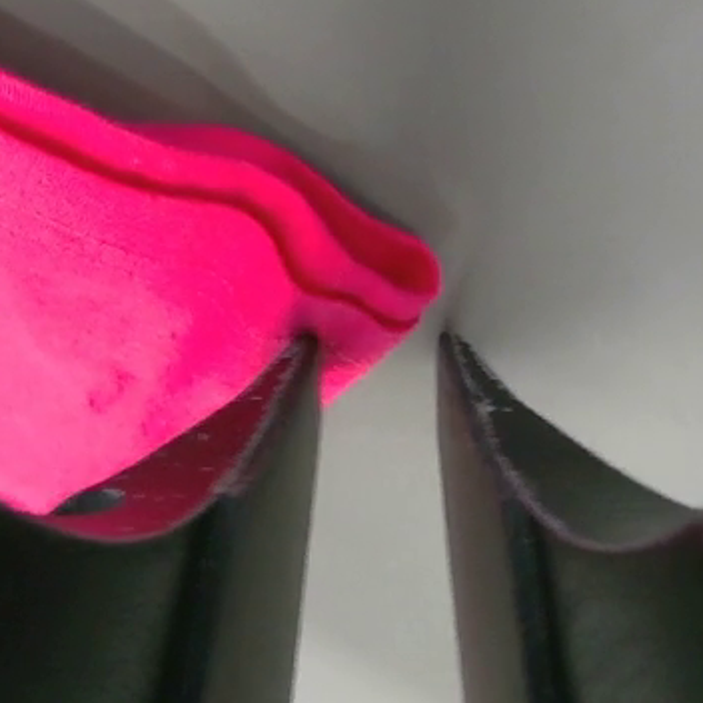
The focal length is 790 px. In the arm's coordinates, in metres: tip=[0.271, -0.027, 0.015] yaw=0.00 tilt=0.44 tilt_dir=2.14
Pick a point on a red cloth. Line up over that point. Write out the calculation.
Red cloth: pixel (18, 286)
Spot straight below the gripper: (377, 348)
Offset right in the picture ≈ -0.071 m
Offset up in the picture ≈ 0.006 m
Picture right, in the arm's axes = (cos(yaw), sin(yaw)) = (cos(0.00), sin(0.00)) = (1.000, 0.000)
Picture up, in the arm's axes = (-sin(yaw), cos(yaw)) = (0.000, 1.000)
Move = offset right * picture right + offset up * picture up = -0.071 * (1.000, 0.000) + 0.006 * (0.000, 1.000) = (-0.071, 0.006) m
Target = tip + move = (0.271, -0.027) + (-0.071, 0.006) = (0.200, -0.021) m
Length of the move = sqrt((-0.071)^2 + 0.006^2) = 0.071 m
Lined up before moving (within 0.02 m)? 0.071 >= 0.02, so no
